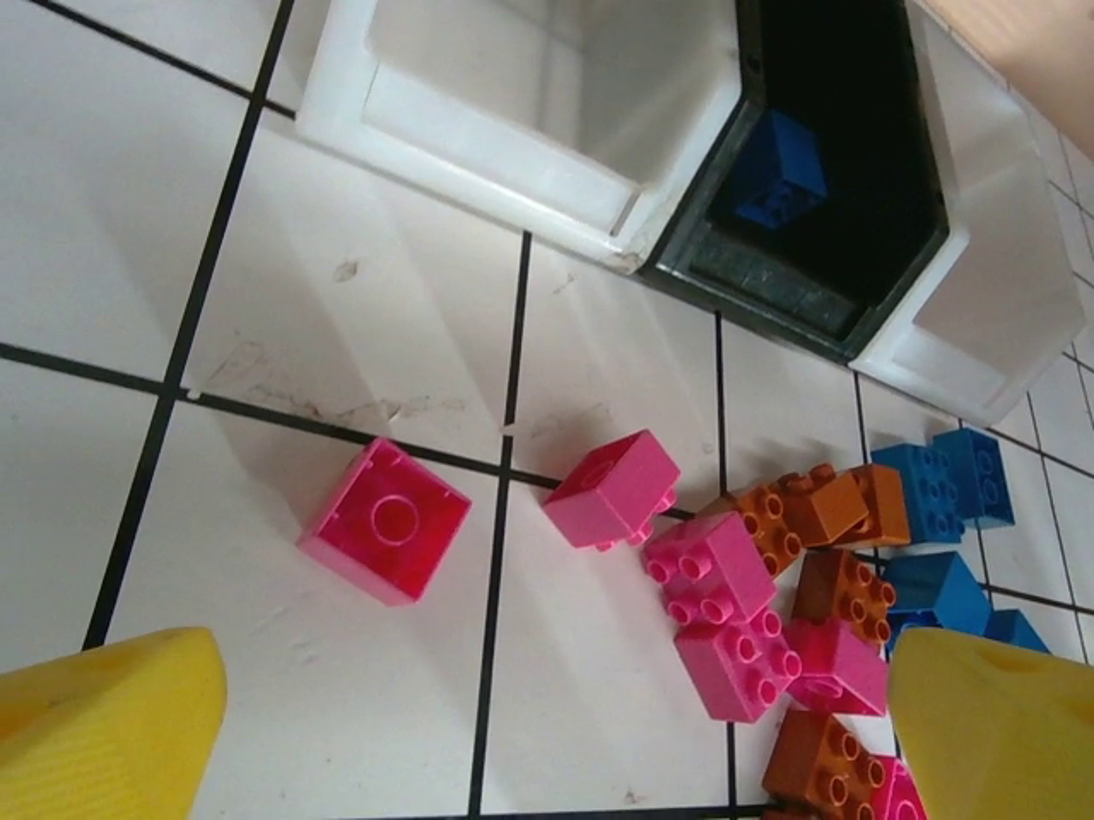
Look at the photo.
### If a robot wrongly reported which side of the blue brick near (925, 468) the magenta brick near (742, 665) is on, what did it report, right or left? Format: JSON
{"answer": "right"}

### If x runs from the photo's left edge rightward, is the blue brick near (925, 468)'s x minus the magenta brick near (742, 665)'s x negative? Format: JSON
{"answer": "no"}

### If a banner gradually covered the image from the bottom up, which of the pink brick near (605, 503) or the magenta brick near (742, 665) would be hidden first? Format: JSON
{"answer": "the magenta brick"}

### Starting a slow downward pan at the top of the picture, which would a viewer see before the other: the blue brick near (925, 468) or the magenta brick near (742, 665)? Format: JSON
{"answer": "the blue brick"}

